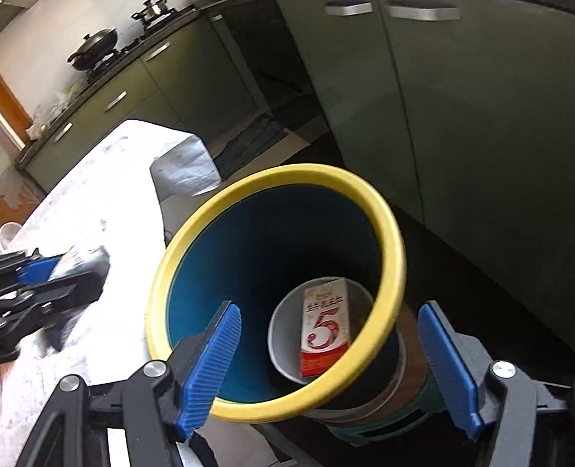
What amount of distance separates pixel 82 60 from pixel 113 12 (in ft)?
1.45

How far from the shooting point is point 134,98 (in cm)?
137.2

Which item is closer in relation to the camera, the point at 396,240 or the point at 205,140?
the point at 396,240

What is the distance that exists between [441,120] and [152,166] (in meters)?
0.52

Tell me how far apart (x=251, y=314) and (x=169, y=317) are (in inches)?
4.75

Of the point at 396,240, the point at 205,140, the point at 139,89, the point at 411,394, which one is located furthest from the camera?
the point at 205,140

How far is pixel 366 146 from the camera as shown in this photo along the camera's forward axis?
2.747 ft

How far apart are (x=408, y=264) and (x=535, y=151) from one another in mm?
560

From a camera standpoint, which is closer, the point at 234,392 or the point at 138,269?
the point at 234,392

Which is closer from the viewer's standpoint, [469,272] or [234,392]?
[234,392]

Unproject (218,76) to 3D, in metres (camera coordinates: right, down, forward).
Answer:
(-0.385, -0.816, 1.495)

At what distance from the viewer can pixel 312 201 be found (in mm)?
300

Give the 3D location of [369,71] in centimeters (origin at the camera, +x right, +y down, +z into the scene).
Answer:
(15.9, -32.8, 56.4)

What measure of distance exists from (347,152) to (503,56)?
739 mm

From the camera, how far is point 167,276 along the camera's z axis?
11.73 inches

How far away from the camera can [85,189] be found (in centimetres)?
43.5

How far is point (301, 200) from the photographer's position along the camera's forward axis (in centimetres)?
30.8

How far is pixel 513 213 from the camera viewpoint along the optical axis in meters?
0.45

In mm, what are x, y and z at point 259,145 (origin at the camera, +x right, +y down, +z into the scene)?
(-147, -450, 1571)

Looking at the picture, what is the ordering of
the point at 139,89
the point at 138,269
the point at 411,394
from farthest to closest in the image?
the point at 139,89 → the point at 411,394 → the point at 138,269

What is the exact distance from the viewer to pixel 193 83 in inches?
57.51

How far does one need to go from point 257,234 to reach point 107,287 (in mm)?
170

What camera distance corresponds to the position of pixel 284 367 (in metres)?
0.34
